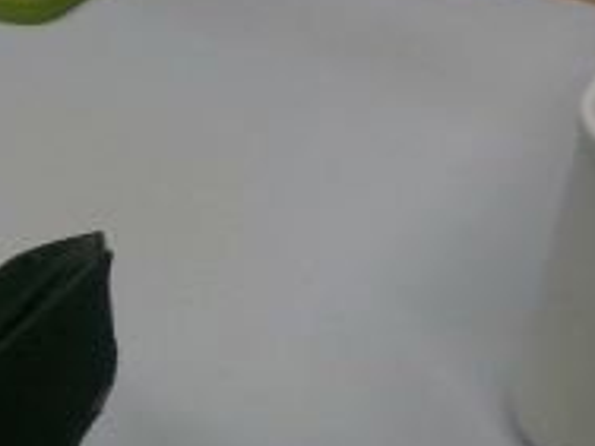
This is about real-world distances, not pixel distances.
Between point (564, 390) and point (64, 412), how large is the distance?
11.3 centimetres

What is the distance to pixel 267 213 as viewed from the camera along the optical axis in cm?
25.2

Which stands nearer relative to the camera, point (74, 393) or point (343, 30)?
point (74, 393)

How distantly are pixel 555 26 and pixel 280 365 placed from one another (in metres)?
0.289

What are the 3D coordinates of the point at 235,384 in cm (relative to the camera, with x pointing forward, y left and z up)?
(19.4, 1.7, -4.5)

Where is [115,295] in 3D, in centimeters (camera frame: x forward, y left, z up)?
(22.0, 5.7, -2.3)

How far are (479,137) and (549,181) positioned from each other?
3.9cm

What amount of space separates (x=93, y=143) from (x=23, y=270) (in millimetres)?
216

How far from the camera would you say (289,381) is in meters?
0.195

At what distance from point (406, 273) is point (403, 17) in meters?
0.215

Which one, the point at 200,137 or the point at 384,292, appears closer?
the point at 384,292

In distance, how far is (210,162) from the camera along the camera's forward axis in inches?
10.88

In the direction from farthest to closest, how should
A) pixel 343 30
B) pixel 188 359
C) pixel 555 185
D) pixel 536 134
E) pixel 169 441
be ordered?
pixel 343 30
pixel 536 134
pixel 555 185
pixel 188 359
pixel 169 441

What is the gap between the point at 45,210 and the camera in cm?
25.3

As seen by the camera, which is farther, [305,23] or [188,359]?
[305,23]

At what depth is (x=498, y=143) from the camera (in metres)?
0.291

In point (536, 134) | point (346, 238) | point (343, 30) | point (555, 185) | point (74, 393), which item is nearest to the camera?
point (74, 393)

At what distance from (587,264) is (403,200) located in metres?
0.132

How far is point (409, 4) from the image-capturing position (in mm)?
408

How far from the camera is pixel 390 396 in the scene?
190 mm

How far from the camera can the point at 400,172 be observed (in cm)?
27.3

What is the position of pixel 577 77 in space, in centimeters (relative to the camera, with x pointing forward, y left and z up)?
(34.1, -14.2, 7.3)

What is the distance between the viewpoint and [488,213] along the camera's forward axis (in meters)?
0.253
